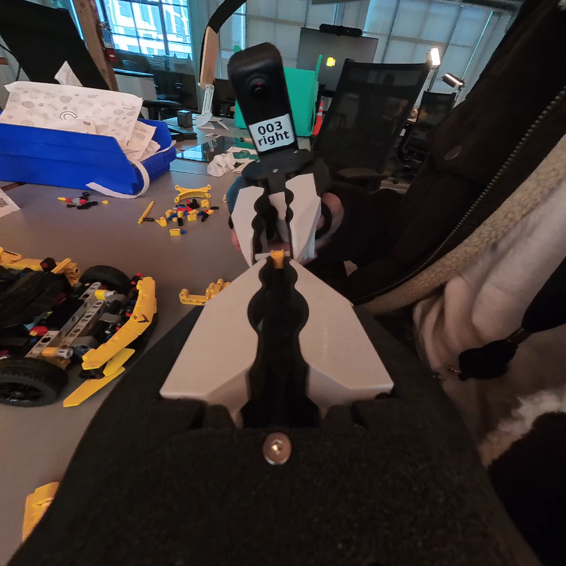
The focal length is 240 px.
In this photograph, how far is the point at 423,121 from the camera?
2777 millimetres

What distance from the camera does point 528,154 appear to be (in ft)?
0.552

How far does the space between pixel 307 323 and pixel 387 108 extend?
1221 mm

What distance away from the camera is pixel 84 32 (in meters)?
2.864

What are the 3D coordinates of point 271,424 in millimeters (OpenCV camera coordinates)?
(-8, 97, 163)

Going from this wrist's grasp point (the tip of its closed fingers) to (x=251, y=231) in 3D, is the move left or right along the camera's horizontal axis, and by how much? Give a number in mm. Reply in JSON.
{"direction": "left", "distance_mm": 22}

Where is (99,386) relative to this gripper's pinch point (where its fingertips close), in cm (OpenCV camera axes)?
(-13.8, 9.2, 2.6)

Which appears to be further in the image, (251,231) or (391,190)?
(391,190)

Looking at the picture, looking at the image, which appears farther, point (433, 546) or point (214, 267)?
point (214, 267)

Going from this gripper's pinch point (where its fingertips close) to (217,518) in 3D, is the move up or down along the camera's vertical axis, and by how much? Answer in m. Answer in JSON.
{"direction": "down", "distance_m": 0.055}

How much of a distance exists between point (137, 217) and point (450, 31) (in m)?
7.497

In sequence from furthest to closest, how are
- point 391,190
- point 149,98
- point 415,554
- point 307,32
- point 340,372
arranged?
point 307,32, point 149,98, point 391,190, point 340,372, point 415,554

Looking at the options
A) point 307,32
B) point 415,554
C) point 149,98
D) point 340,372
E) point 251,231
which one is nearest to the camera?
point 415,554

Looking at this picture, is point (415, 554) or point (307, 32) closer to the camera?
point (415, 554)

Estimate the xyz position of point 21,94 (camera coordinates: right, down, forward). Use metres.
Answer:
(-0.512, -0.369, 0.466)

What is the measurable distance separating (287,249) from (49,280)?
0.688 ft

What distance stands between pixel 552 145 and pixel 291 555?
0.828ft

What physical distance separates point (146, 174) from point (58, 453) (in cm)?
44.2

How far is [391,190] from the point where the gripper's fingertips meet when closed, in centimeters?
27.1

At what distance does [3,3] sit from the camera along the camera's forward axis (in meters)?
0.843

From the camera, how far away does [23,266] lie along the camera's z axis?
0.725 ft

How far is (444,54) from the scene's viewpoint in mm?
4967

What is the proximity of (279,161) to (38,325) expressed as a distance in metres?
0.249

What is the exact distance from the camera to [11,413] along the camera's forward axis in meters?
0.168

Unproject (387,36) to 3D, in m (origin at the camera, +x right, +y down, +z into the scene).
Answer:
(2.190, -5.168, 4.976)

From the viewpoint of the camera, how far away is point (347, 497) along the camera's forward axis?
0.043m

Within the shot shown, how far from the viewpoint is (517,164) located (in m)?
0.174
